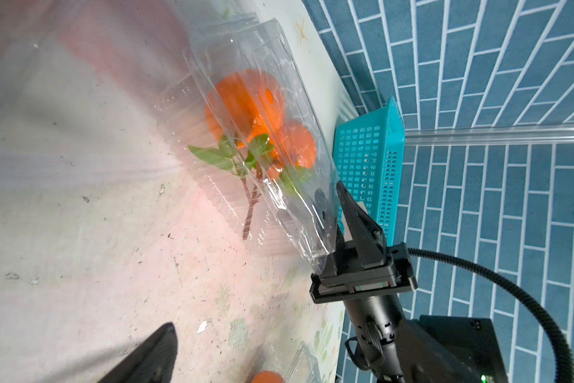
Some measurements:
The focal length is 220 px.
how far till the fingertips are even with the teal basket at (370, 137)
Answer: 34.2cm
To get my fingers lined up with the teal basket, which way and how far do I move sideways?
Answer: 15.1cm right
